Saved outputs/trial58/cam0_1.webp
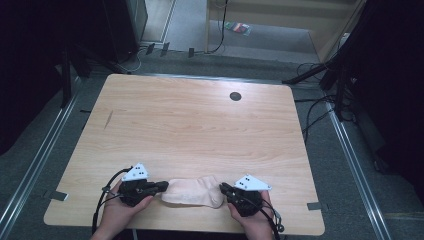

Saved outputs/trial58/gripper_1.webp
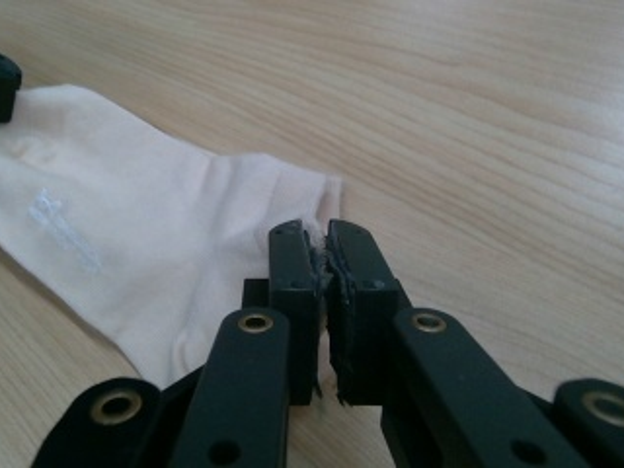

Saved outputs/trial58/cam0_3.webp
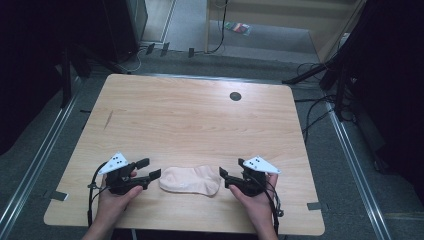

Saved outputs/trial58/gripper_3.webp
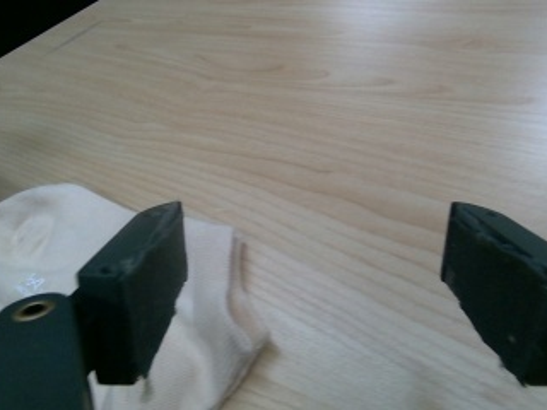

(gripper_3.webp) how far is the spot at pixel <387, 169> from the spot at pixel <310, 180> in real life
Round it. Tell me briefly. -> Approximately 0.04 m.
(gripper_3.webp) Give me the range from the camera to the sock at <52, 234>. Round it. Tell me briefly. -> The sock at <52, 234> sits about 0.23 m away.
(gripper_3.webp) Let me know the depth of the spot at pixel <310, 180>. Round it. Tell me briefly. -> Looks like 0.21 m.
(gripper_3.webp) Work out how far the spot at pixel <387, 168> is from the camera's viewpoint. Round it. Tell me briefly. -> About 0.20 m.
